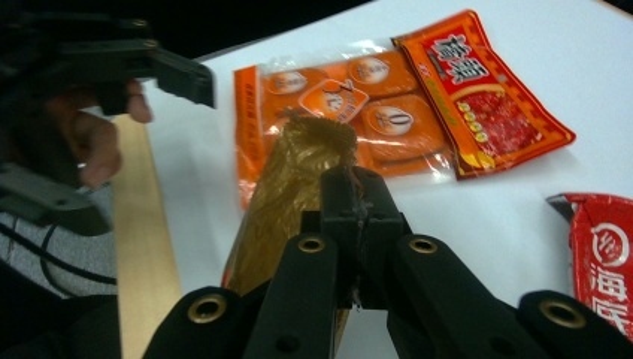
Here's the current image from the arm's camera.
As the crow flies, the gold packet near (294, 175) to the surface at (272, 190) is 1.3 cm.
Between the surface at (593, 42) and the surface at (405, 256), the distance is 39.4 cm.
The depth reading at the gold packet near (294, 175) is 14.0 cm.
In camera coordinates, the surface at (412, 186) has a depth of 25.6 cm.
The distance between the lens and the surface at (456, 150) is 25.4 cm.
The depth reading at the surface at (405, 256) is 6.9 cm.
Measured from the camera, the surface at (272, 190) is 14.4 cm away.
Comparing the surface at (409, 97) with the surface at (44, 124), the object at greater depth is the surface at (409, 97).
